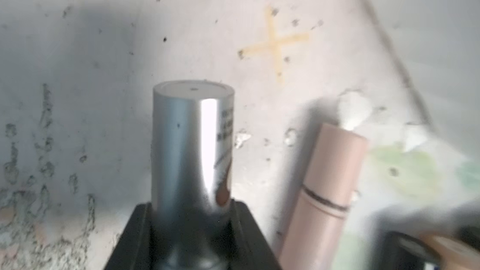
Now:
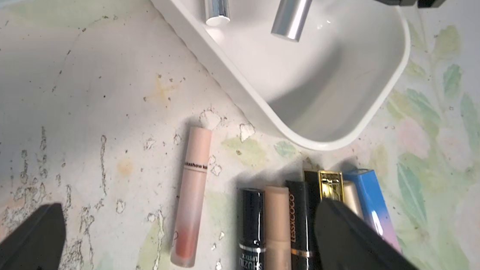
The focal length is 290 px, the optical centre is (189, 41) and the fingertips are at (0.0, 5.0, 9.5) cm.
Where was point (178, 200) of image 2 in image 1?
[281, 242]
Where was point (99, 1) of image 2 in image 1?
out of view
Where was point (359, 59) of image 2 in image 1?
out of view
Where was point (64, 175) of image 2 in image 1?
[83, 176]
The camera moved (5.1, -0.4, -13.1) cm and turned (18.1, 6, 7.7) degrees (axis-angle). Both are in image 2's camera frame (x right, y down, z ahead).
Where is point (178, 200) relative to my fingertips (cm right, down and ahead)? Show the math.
In image 1: (281, 242)
Lens distortion: small
Corrected for the turn = (281, 242) rotated by (-18.1, -6, -7.7) degrees = (314, 390)
Parallax in y = 390 − 200 = 190 px
Pixels from centre = 390 − 41 = 349 px
Depth = (focal length × move down − pixels from centre × move ahead) / parallax = (290 × (-0.4) − 349 × (-13.1)) / 190 = (-116 − (-4571.9)) / 190 = 4455.9 / 190 = 23.5 cm
Right of the camera ≈ -0.9 cm
Down from the camera ≈ 12.0 cm
Offset = (right, down, depth) − fingertips = (-0.9, 12.0, 23.5) − (0.0, 5.0, 9.5) = (-0.9, 7.0, 14.0) cm
Between the fingers? no
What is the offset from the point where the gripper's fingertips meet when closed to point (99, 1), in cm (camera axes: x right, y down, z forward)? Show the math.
In image 1: out of view, so can't triangulate
Estimated depth ≈ 26.6 cm
Right of the camera ≈ -8.3 cm
Down from the camera ≈ -3.4 cm
Offset = (right, down, depth) − fingertips = (-8.3, -3.4, 26.6) − (0.0, 5.0, 9.5) = (-8.3, -8.4, 17.1) cm
Between the fingers? no
